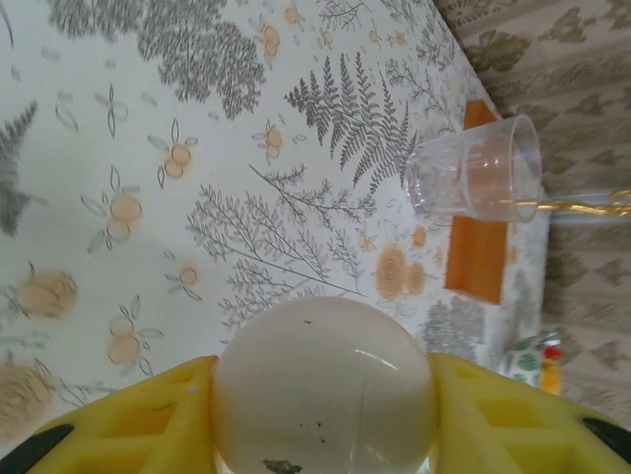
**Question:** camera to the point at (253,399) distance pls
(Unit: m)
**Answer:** 0.076 m.

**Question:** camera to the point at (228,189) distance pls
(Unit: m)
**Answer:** 0.205 m.

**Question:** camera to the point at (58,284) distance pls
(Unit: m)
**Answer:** 0.149 m.

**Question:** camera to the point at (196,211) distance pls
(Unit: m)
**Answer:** 0.192 m.

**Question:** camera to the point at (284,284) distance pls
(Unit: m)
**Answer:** 0.235 m.

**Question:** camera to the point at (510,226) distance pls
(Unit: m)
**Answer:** 0.544 m.

